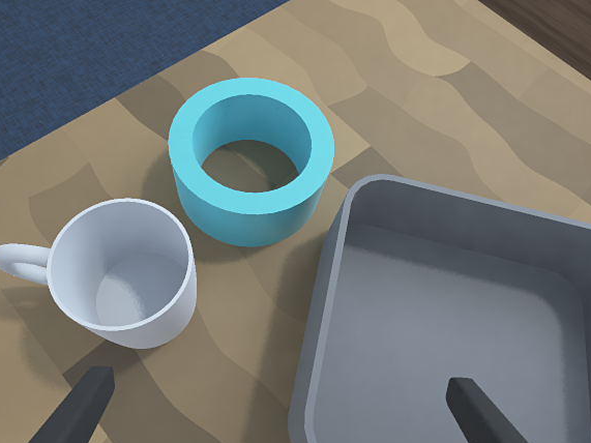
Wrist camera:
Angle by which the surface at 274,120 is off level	90 degrees
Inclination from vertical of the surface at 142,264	90 degrees
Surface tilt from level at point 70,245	89 degrees
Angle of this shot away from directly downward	28 degrees
